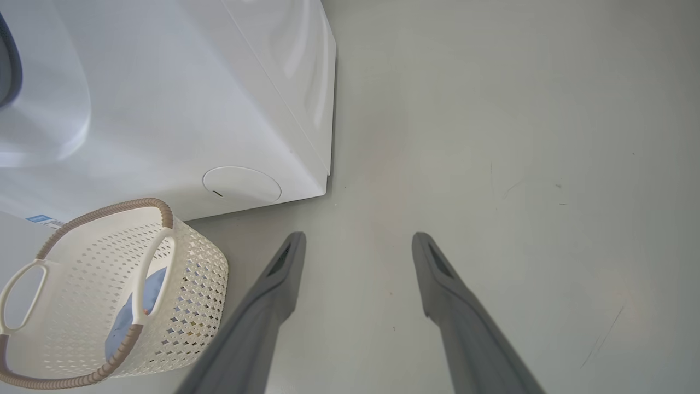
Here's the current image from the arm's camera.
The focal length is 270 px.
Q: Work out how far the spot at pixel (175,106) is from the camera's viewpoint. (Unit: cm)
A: 25.8 cm
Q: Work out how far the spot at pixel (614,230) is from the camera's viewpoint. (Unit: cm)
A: 28.2 cm
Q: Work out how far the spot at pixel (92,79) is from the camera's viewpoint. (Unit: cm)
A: 22.9 cm
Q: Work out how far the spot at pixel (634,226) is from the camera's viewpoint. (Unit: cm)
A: 27.6 cm
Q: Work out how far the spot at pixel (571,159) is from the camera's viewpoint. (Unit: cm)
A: 33.5 cm
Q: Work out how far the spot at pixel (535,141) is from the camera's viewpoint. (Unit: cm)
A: 36.2 cm
